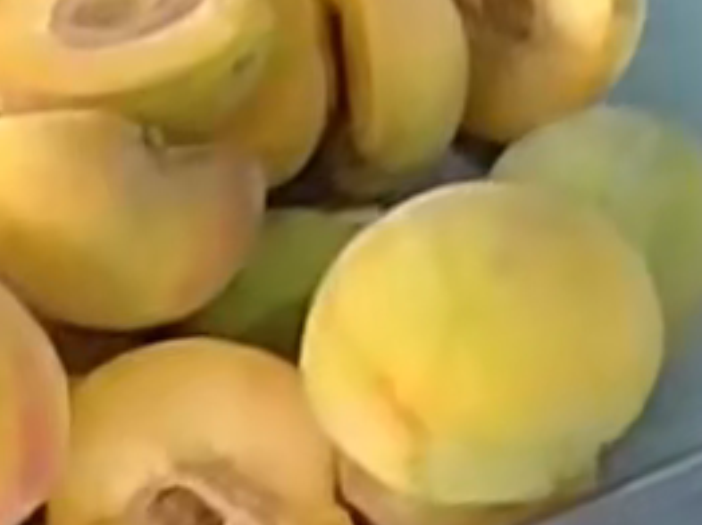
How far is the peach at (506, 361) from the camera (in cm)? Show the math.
Opposite edges: (301, 342), (666, 342)
Physical size ~ 6.7 cm
Size in the image = 666 - 301 = 365 px
Focal length ~ 1900 px
Distance = focal length * physical size / size in the image = 1900 * 6.7 / 365 = 34.9 cm
